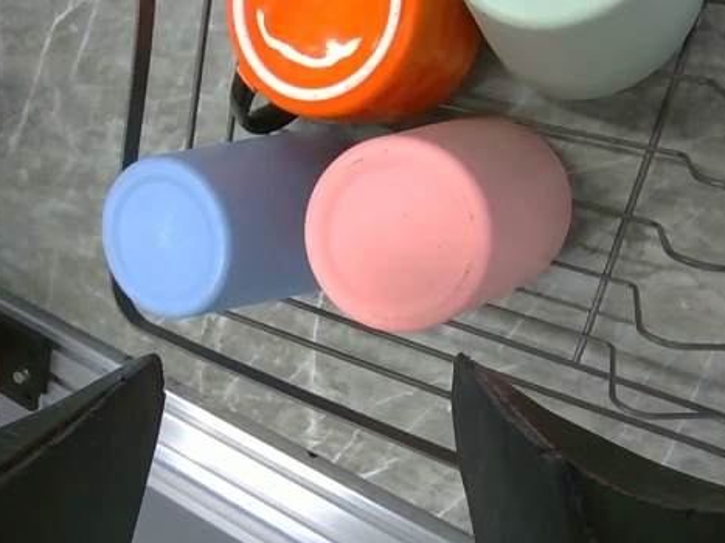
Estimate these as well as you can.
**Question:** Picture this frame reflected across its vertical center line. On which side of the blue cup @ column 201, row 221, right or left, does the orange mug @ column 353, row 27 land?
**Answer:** Left

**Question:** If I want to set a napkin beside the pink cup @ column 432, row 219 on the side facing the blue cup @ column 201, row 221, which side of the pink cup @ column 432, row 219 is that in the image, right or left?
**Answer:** Left

